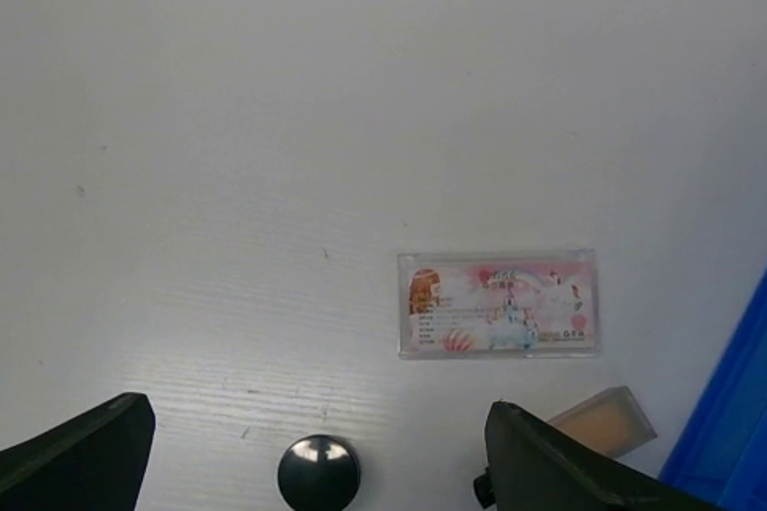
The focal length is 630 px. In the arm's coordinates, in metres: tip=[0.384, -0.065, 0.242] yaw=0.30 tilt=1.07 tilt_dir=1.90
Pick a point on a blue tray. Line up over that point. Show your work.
Blue tray: pixel (761, 451)
Spot straight below the gripper: (353, 439)
Gap right in the picture: about 0.186 m
Gap up in the picture: about -0.008 m
Picture right, in the arm's axes = (cos(yaw), sin(yaw)) = (cos(0.30), sin(0.30)) = (0.955, 0.296)
Picture up, in the arm's axes = (-sin(yaw), cos(yaw)) = (-0.296, 0.955)
Move = gap right * picture right + gap up * picture up = 0.186 * (0.955, 0.296) + (-0.008) * (-0.296, 0.955) = (0.180, 0.047) m
Goal = tip + move = (0.384, -0.065) + (0.180, 0.047) = (0.564, -0.018) m
Distance to move = sqrt(0.180^2 + 0.047^2) = 0.186 m
Already lined up (within 0.02 m)? 0.186 >= 0.02, so no
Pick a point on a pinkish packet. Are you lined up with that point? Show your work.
Pinkish packet: pixel (469, 305)
Spot straight below the gripper: (353, 439)
Gap right in the picture: about 0.069 m
Gap up in the picture: about 0.079 m
Picture right, in the arm's axes = (cos(yaw), sin(yaw)) = (cos(0.30), sin(0.30)) = (0.955, 0.296)
Picture up, in the arm's axes = (-sin(yaw), cos(yaw)) = (-0.296, 0.955)
Move = gap right * picture right + gap up * picture up = 0.069 * (0.955, 0.296) + 0.079 * (-0.296, 0.955) = (0.043, 0.096) m
Goal = tip + move = (0.384, -0.065) + (0.043, 0.096) = (0.427, 0.031) m
Distance to move = sqrt(0.043^2 + 0.096^2) = 0.105 m
Lined up (within 0.02 m)? 0.105 >= 0.02, so no
